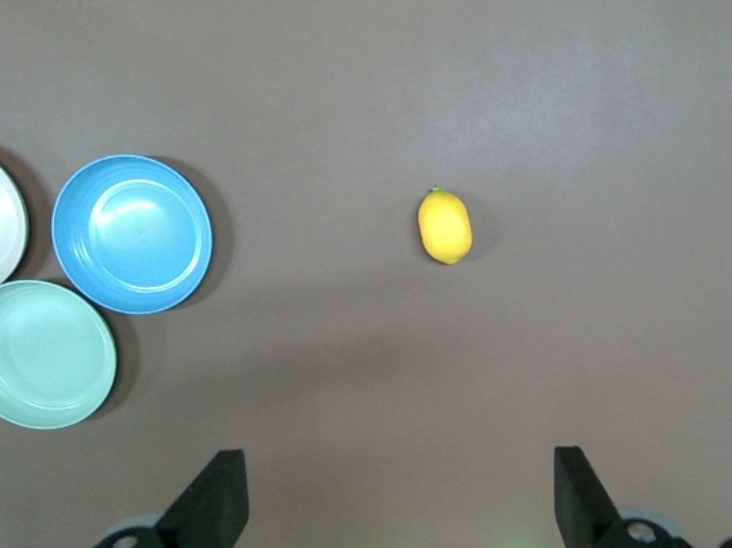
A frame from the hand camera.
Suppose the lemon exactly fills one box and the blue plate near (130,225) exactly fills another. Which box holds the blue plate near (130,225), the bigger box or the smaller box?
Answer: the bigger box
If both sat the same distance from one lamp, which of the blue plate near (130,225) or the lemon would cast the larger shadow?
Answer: the blue plate
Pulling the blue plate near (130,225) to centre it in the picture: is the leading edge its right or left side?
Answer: right
